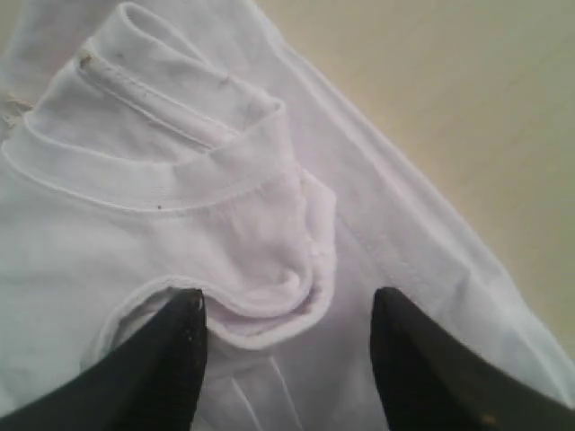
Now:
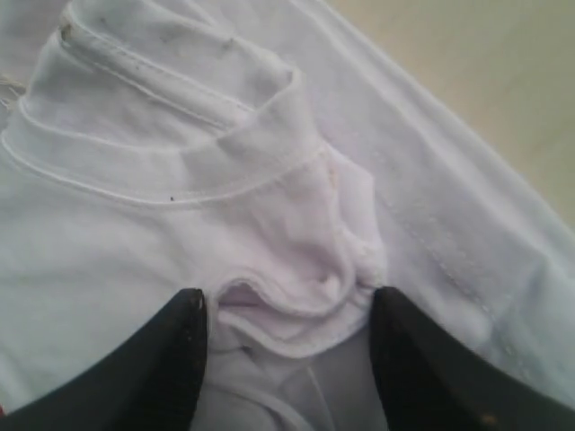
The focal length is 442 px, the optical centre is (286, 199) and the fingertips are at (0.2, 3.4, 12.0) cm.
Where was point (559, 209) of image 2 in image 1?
[479, 229]
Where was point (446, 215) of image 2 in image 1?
[393, 233]
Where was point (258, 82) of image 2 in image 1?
[248, 110]
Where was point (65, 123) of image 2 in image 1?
[65, 138]
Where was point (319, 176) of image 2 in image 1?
[292, 184]
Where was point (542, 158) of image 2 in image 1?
[466, 189]
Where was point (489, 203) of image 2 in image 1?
[427, 223]
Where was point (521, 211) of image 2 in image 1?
[451, 230]
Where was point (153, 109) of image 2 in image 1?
[151, 131]
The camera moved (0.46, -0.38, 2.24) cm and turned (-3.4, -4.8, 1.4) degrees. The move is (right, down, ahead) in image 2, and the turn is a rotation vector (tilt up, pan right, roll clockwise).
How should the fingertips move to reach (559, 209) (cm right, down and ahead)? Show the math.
Same point in image 1: (479, 229)
Lens distortion: small
Corrected for the turn = (479, 229) rotated by (3.4, 4.8, -1.4) degrees = (525, 198)
Parallax in x = 525 - 559 = -34 px
Pixels from centre = 525 - 286 = 239 px
Depth = (focal length · move right - pixels from centre · move ahead) / parallax = (442 · 0.46 - 239 · 2.24) / (-34) = (203.32 - 535.36) / (-34) = -332.04 / (-34) = 9.8 cm
Right of the camera = (x - centre x) · depth / focal length = (559 - 286) · 9.8 / 442 = 6.1 cm
Down from the camera = (y - centre y) · depth / focal length = (209 - 199) · 9.8 / 442 = 0.2 cm
From the fingertips = (right, down, depth) - fingertips = (6.1, 0.2, 9.8) - (0.2, 3.4, 12.0) = (5.9, -3.2, -2.2) cm
Between the fingers? no
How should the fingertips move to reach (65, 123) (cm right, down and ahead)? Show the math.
Same point in image 1: (65, 138)
Lens distortion: small
Corrected for the turn = (65, 138) rotated by (3.4, 4.8, -1.4) degrees = (106, 119)
Parallax in x = 106 - 65 = 41 px
Pixels from centre = 106 - 286 = -180 px
Depth = (focal length · move right - pixels from centre · move ahead) / parallax = (442 · 0.46 - (-180) · 2.24) / 41 = (203.32 - (-403.2)) / 41 = 606.52 / 41 = 14.8 cm
Right of the camera = (x - centre x) · depth / focal length = (65 - 286) · 14.8 / 442 = -7.4 cm
Down from the camera = (y - centre y) · depth / focal length = (123 - 199) · 14.8 / 442 = -2.5 cm
From the fingertips = (right, down, depth) - fingertips = (-7.4, -2.5, 14.8) - (0.2, 3.4, 12.0) = (-7.6, -5.9, 2.8) cm
Between the fingers? no
